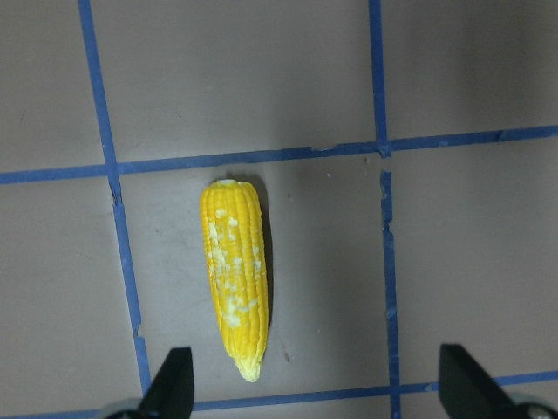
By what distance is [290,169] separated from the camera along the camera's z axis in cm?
33.5

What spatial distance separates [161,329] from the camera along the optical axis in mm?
361

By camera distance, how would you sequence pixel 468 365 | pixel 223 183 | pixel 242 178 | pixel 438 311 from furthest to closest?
pixel 438 311 > pixel 242 178 > pixel 223 183 > pixel 468 365

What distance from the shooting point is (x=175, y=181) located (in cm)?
33.6

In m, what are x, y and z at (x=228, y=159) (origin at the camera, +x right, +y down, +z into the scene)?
(-0.044, -0.041, 0.332)

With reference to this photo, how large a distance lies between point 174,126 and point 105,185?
0.078 m

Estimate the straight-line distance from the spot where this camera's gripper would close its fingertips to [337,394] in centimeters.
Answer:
24.6

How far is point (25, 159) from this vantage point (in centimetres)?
33.3

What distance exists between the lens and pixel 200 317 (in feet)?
1.173

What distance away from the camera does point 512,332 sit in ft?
1.200

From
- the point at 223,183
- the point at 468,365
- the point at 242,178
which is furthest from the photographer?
the point at 242,178

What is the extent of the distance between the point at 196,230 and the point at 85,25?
7.23 inches

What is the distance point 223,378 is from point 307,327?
9.1 centimetres

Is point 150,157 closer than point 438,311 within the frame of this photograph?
Yes

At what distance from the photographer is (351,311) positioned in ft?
1.180

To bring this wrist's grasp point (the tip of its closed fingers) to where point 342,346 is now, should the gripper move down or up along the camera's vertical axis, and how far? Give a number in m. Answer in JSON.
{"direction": "down", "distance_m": 0.067}

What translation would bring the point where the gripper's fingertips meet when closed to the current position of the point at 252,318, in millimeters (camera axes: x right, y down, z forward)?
(-36, 30, 165)

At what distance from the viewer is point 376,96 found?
1.068ft

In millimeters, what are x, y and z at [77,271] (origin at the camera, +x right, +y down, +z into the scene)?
(-179, 54, 351)

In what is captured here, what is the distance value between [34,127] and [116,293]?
15.5cm

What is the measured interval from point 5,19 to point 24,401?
1.098ft

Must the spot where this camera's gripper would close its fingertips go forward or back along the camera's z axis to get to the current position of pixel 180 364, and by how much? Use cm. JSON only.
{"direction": "back", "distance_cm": 2.8}

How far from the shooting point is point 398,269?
0.353m

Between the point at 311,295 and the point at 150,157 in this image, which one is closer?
the point at 150,157

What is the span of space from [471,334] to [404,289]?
77 millimetres

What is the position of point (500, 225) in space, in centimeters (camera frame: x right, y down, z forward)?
(18.7, 1.4, 34.6)

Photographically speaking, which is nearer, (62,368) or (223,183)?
(223,183)
